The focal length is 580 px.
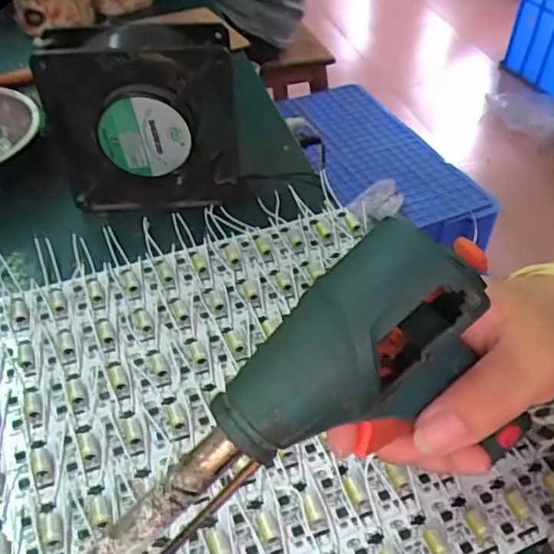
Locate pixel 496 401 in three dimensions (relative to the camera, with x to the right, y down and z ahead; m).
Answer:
(0.074, 0.042, 0.197)

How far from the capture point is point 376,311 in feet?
0.550

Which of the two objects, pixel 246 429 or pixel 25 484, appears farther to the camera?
pixel 25 484

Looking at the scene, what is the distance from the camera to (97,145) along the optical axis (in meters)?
0.397

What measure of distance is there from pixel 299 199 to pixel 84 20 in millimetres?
429

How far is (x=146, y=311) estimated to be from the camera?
1.161 feet

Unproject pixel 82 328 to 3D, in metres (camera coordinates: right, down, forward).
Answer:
(-0.115, 0.030, 0.344)

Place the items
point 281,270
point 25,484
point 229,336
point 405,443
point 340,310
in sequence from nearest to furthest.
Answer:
1. point 340,310
2. point 405,443
3. point 25,484
4. point 229,336
5. point 281,270

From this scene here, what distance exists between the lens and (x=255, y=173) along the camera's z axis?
43.4cm

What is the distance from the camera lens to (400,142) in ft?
3.657

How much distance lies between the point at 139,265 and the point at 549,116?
2.126m

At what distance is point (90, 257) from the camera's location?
1.261 ft

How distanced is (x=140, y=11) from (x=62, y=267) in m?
0.485

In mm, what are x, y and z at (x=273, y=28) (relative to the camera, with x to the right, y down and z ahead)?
(-7, -541, 1262)

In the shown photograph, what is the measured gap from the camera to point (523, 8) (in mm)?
2248

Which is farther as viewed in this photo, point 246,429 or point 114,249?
point 114,249

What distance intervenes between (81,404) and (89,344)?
0.136 ft

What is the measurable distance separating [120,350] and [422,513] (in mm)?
182

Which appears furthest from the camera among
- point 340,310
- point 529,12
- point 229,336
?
point 529,12

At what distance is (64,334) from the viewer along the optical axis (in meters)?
0.338

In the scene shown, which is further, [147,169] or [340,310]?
[147,169]

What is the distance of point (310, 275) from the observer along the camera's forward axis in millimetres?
377

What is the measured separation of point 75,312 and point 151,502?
0.195m
